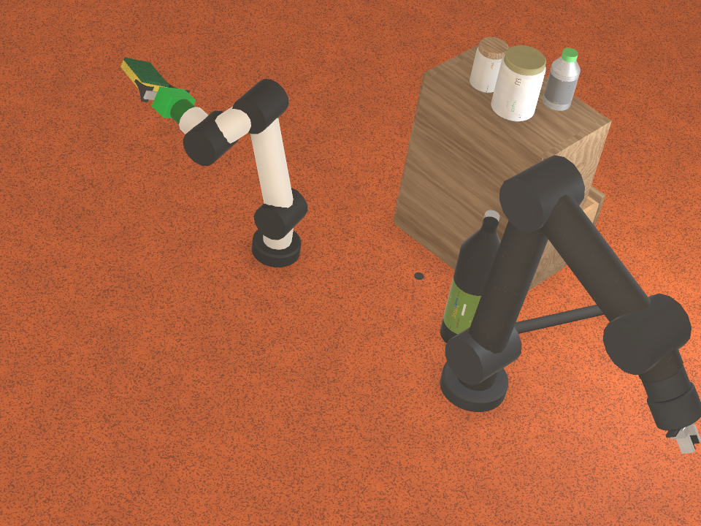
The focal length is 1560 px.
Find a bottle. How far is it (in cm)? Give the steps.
Location: (562, 81)
Endpoints: (554, 109), (571, 48)
Span in pixels = √((571 - 554)² + (109 - 48)²) = 63 px
True span ≈ 12.7 cm
Depth = focal length · true span / span in pixels = 1560 · 12.7 / 63 = 314.5 cm
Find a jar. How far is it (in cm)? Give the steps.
Location: (488, 63)
Endpoints: (478, 90), (496, 37)
Span in pixels = √((496 - 478)² + (90 - 37)²) = 56 px
True span ≈ 10.9 cm
Depth = focal length · true span / span in pixels = 1560 · 10.9 / 56 = 303.6 cm
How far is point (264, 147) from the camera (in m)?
3.081
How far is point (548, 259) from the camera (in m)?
3.273
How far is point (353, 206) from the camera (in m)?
3.415
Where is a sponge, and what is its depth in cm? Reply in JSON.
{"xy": [143, 73], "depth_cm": 317.4}
